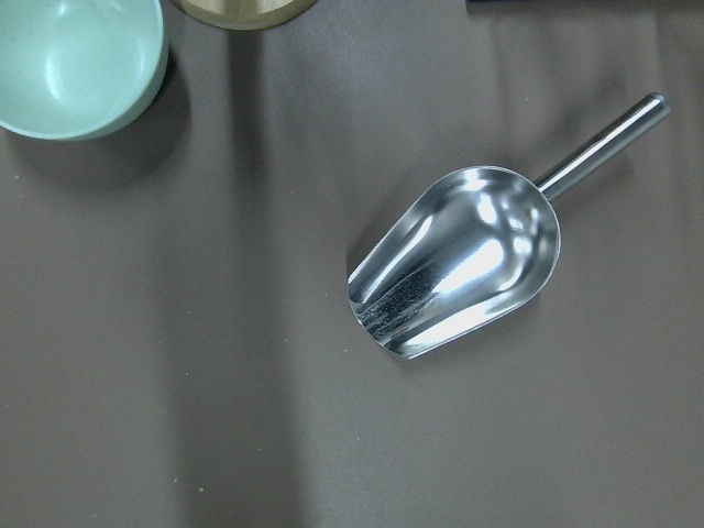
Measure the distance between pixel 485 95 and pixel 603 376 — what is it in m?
0.222

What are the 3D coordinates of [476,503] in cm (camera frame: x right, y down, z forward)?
(8.9, 17.3, 36.5)

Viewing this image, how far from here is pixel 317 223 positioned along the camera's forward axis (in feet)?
1.216

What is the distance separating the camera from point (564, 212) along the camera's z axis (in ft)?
1.218

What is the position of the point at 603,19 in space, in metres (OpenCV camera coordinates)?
(0.185, -0.180, 0.375)

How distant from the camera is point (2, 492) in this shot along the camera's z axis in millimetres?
365

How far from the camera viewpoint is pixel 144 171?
37.1 centimetres

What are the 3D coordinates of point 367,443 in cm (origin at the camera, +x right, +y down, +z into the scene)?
(1.0, 13.1, 36.6)

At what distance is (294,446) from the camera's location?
1.201 ft

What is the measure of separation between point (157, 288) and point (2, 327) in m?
0.116

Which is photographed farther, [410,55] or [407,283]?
[410,55]

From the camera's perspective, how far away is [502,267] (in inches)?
13.53

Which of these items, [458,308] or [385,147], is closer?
[458,308]

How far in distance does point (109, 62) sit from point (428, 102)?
232 millimetres

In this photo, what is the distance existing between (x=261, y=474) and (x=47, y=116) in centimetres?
29.1

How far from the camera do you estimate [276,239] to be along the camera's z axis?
0.370 metres

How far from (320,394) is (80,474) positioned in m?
0.182

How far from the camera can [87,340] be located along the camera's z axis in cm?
36.8

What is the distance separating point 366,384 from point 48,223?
25.9 centimetres

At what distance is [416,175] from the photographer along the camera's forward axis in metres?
0.372
